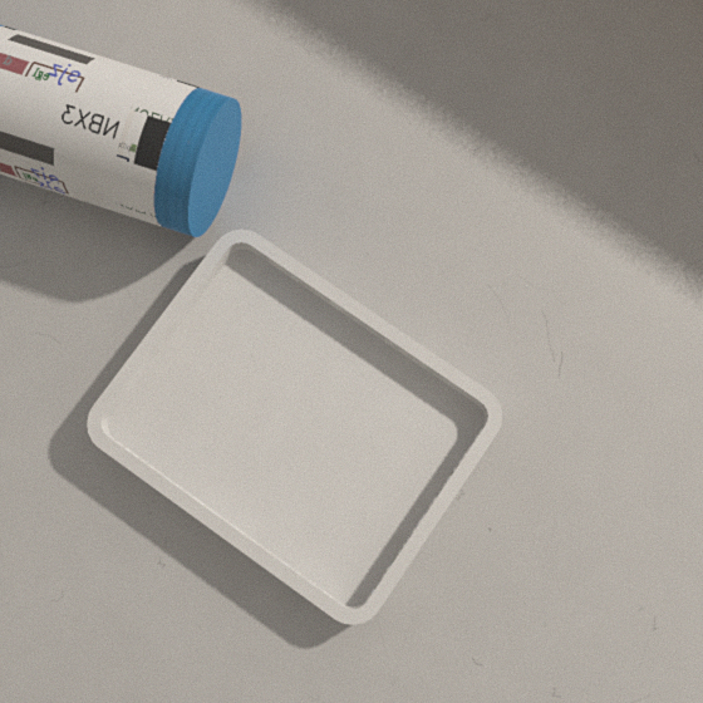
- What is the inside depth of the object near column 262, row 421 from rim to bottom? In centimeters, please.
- approx. 1.0 centimetres
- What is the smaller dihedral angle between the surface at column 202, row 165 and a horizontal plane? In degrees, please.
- approx. 89 deg
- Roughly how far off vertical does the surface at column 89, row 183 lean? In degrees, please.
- approx. 26 deg
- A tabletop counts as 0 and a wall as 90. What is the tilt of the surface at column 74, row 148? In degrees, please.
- approx. 37 deg
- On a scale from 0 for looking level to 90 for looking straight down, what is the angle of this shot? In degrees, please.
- approx. 80 deg
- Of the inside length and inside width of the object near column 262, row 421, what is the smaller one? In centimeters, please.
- approx. 10.3 centimetres
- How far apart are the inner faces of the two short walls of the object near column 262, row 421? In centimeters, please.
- approx. 13.6 centimetres
